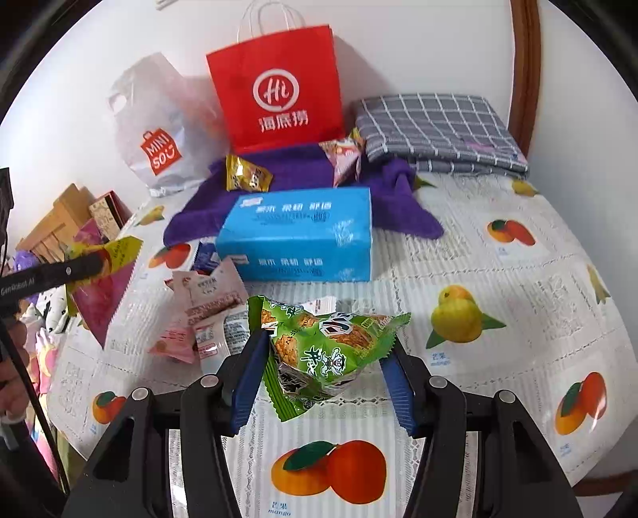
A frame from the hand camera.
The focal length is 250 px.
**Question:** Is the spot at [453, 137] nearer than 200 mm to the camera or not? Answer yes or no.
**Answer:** No.

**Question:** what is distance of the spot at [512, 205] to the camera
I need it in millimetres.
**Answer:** About 297 mm.

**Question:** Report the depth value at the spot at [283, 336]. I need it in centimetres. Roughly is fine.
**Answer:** It's 10 cm away.

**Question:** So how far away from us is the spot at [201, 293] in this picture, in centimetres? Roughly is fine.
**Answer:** Around 20 cm.

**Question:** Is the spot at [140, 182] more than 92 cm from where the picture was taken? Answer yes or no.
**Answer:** No.

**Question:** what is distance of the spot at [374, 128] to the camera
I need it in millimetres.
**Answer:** Somewhere near 377 mm.

